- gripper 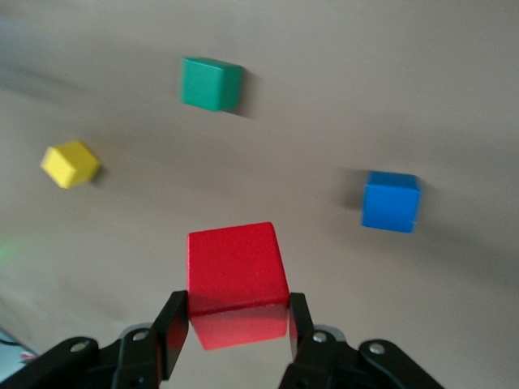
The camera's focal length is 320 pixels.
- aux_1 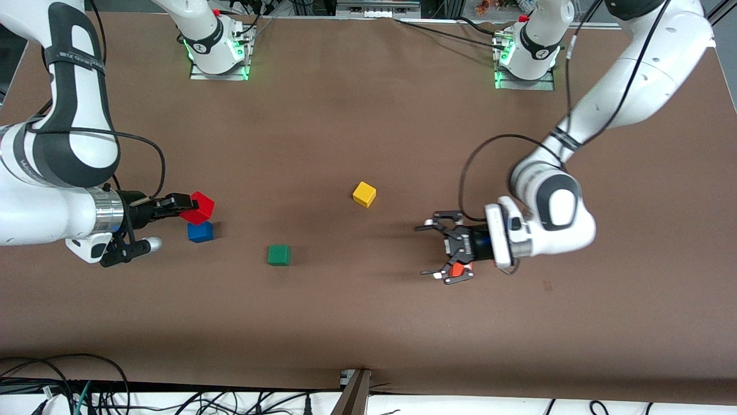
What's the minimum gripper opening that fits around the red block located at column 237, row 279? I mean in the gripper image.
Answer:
1.9 in
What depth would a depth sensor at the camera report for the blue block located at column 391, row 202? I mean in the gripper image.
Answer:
12.3 in
